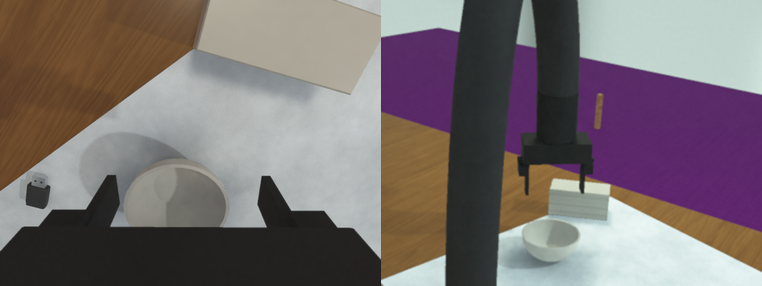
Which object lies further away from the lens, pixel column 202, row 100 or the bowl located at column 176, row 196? The bowl located at column 176, row 196 sits farther back.
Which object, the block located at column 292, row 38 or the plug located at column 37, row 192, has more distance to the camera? It's the plug.
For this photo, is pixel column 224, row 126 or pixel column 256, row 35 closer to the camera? Pixel column 256, row 35 is the nearer one.
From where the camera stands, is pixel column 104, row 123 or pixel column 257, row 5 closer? The closer one is pixel column 257, row 5.
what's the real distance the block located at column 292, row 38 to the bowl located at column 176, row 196 About 16.8 cm apart.
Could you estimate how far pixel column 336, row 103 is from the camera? 20.0 cm or so.
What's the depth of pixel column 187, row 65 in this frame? Maybe 18.4 cm.
